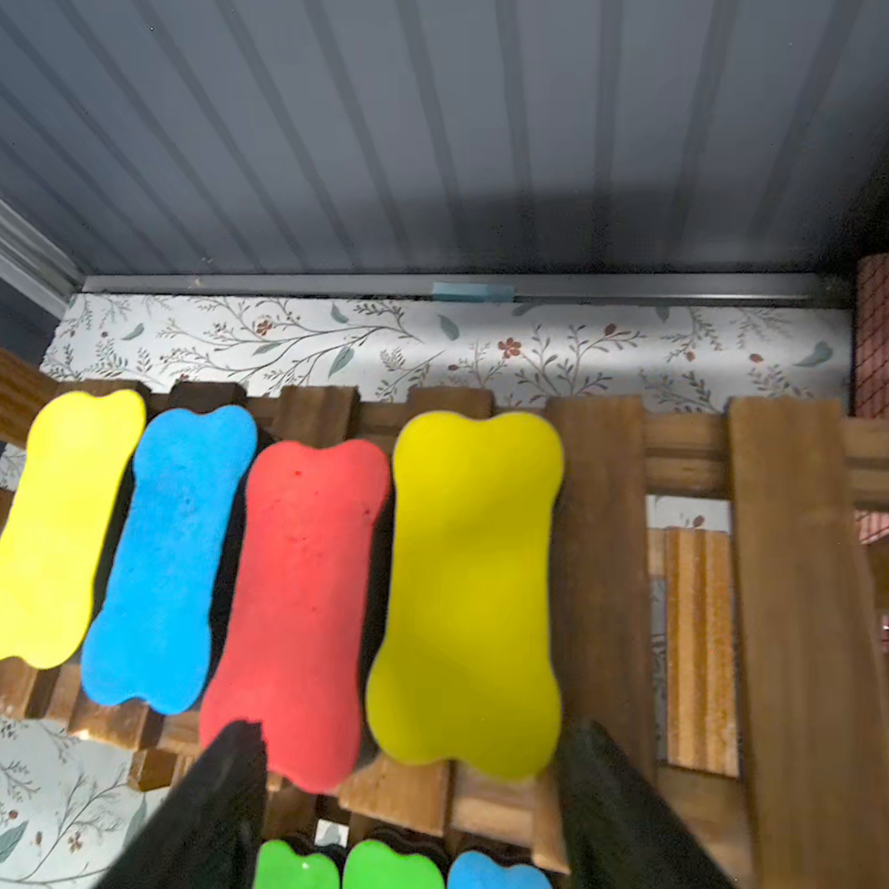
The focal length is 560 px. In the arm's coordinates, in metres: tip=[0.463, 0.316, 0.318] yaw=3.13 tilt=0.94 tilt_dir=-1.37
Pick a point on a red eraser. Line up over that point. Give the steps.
Red eraser: pixel (302, 609)
Going straight down, the gripper lands at: (439, 747)
Error right in the picture ≈ -0.031 m
Error up in the picture ≈ 0.025 m
Picture right, in the arm's axes = (cos(yaw), sin(yaw)) = (cos(3.13), sin(3.13)) = (-1.000, 0.012)
Picture up, in the arm's axes = (-sin(yaw), cos(yaw)) = (-0.012, -1.000)
Move = error right × picture right + error up × picture up = -0.031 × (-1.000, 0.012) + 0.025 × (-0.012, -1.000) = (0.031, -0.025) m
New position = tip + move = (0.463, 0.316) + (0.031, -0.025) = (0.494, 0.291) m
Length of the move = √(0.031² + (-0.025)²) = 0.040 m
Lined up before the move (within 0.02 m)? 0.040 ≥ 0.02, so no
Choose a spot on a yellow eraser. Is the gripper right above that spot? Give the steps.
Yellow eraser: pixel (464, 588)
Going straight down, the gripper lands at: (439, 747)
Error right in the picture ≈ 0.006 m
Error up in the picture ≈ 0.028 m
Picture right, in the arm's axes = (cos(yaw), sin(yaw)) = (cos(3.13), sin(3.13)) = (-1.000, 0.012)
Picture up, in the arm's axes = (-sin(yaw), cos(yaw)) = (-0.012, -1.000)
Move = error right × picture right + error up × picture up = 0.006 × (-1.000, 0.012) + 0.028 × (-0.012, -1.000) = (-0.006, -0.028) m
New position = tip + move = (0.463, 0.316) + (-0.006, -0.028) = (0.457, 0.288) m
Length of the move = √((-0.006)² + (-0.028)²) = 0.029 m
Lined up (within 0.02 m)? 0.029 ≥ 0.02, so no
